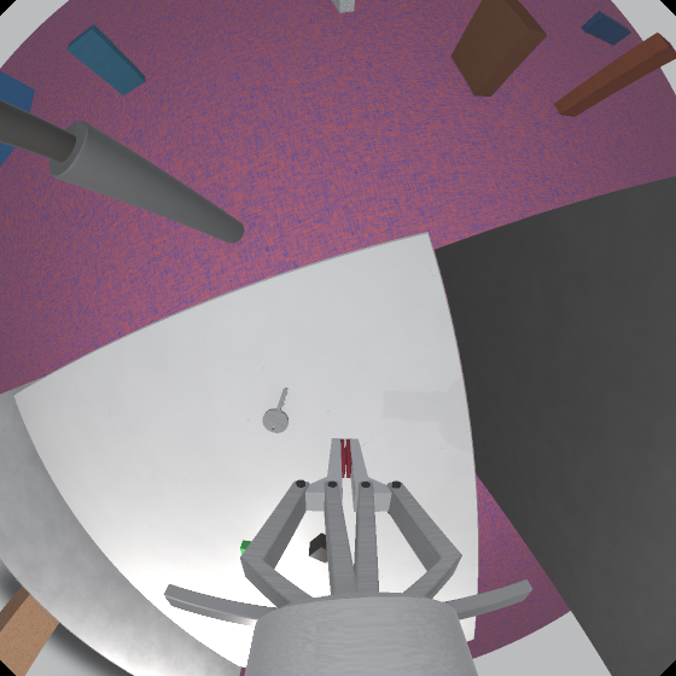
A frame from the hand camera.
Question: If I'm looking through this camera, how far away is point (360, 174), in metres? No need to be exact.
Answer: 0.95 m

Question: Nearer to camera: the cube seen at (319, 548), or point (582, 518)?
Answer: The cube seen at (319, 548)

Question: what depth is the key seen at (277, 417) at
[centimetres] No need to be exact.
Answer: 29 cm

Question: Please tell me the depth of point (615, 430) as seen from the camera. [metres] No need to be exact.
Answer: 0.32 m

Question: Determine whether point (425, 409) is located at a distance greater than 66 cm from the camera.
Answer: No

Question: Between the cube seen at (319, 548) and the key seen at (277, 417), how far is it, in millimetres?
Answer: 187 mm

